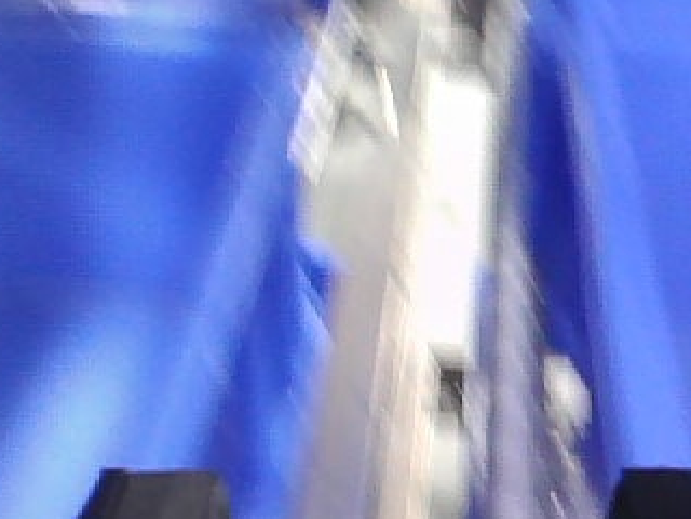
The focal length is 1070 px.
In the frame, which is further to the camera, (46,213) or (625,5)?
(46,213)

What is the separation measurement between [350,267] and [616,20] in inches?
8.36

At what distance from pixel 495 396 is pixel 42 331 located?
22.5 cm

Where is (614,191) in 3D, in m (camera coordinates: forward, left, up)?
(0.339, -0.087, 0.022)

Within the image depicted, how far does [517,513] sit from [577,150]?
16.6 centimetres

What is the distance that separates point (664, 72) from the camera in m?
0.458

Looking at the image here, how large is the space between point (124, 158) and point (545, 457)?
0.244 m

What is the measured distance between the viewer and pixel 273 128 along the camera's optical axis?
1.372 feet

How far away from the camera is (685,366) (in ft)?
1.677

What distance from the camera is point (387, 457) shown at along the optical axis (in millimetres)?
480

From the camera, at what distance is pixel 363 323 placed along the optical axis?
21.73 inches

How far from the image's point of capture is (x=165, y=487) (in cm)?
10.9

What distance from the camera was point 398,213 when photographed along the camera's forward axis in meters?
0.637

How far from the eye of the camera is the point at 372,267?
59.6cm

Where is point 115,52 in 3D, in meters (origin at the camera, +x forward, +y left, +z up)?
(0.488, 0.104, 0.094)

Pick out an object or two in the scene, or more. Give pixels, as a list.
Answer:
- track [417, 249]

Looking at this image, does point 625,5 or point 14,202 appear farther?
point 14,202
